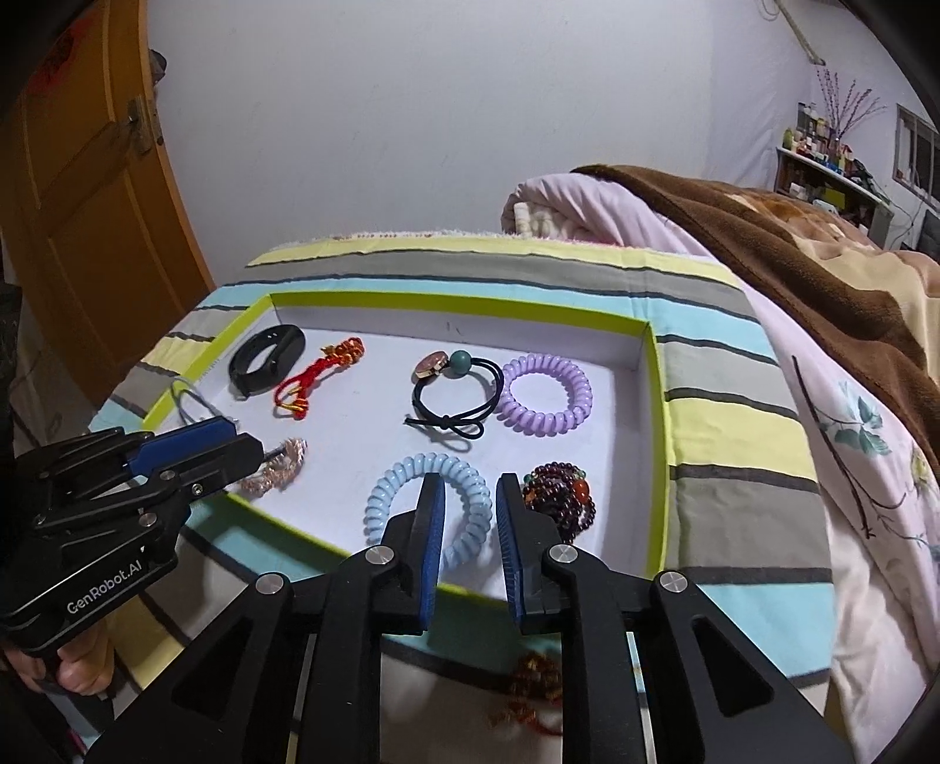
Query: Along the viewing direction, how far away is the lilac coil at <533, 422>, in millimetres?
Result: It's 168mm away.
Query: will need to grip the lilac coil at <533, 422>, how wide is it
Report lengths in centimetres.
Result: Around 4.7cm across.
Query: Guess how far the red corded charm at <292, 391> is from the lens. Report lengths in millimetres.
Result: The red corded charm at <292, 391> sits about 194mm away.
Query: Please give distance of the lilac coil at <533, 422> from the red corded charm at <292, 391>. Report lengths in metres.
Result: Straight line: 0.137m.
